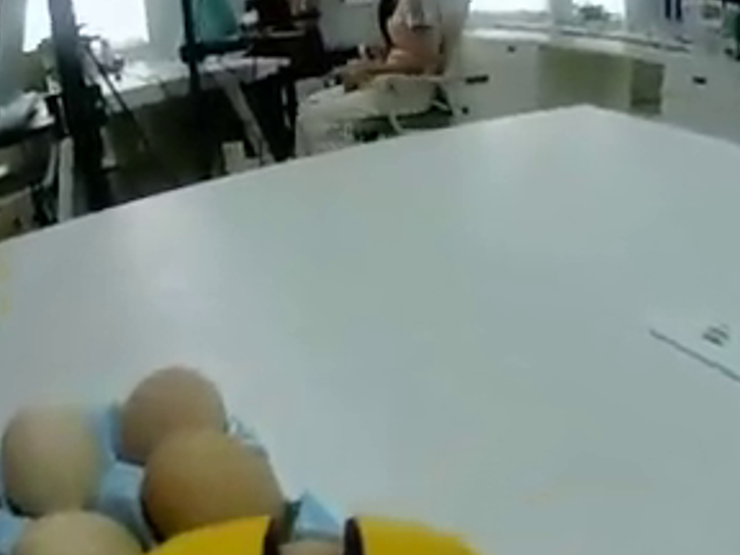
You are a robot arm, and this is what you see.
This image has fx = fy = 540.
Along the viewing direction, how far away is pixel (363, 458)? (Unit: millimeters) Return JSON.
=> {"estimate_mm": 213}
Is pixel (42, 129) farther from the camera than pixel (343, 21), or is it the other way around? Return JSON.
=> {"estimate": "pixel (343, 21)"}
From the camera, how far is pixel (705, 330)? (Unit: millimeters) Return JSON.
=> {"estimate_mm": 278}
